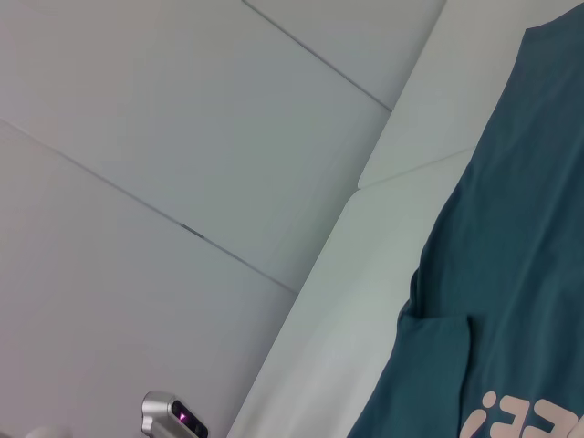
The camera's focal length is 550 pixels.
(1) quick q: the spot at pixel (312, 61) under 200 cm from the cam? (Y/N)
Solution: Y
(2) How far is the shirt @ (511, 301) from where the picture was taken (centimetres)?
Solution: It's roughly 45.7 cm from the lens.
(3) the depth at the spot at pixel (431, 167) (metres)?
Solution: Roughly 0.755 m.
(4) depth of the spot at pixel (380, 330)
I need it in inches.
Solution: About 24.8 in.
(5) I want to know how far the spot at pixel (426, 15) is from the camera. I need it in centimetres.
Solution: Estimated at 112.3 cm.
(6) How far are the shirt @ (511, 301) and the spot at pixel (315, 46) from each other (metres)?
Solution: Around 0.713 m, point to point.
